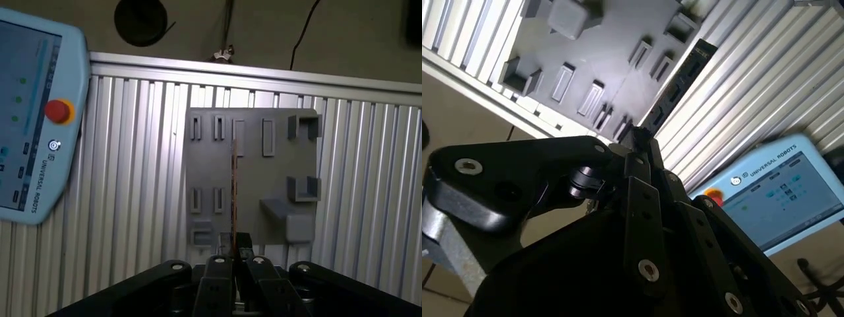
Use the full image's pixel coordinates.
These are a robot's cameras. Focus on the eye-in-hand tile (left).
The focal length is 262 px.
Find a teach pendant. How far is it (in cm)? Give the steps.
Location: (33, 118)
Edges: (45, 19), (45, 219)
Apparent span = 219 - 19 = 200 px
True span: about 28.6 cm
Distance from the camera = focal length * true span / apparent span = 262 * 28.6 / 200 = 37.5 cm
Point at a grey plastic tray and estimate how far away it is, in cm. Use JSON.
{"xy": [263, 184], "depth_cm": 41.0}
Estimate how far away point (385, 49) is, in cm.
124.9
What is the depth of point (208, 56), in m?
1.221
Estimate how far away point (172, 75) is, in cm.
40.7
